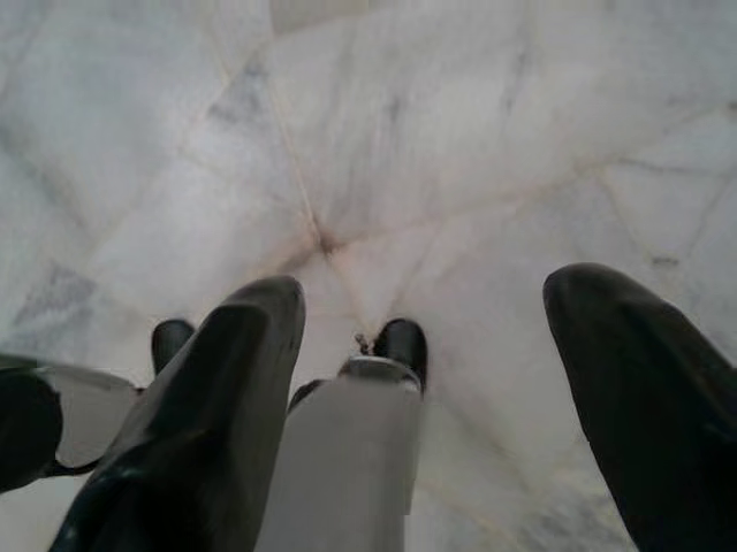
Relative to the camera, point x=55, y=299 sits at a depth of 66.1 cm.
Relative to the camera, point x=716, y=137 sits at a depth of 57.1 cm.
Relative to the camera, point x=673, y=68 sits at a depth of 57.1 cm.
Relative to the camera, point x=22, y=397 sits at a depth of 30.9 cm.
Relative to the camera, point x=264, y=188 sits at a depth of 62.5 cm.
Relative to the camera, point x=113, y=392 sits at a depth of 38.6 cm.
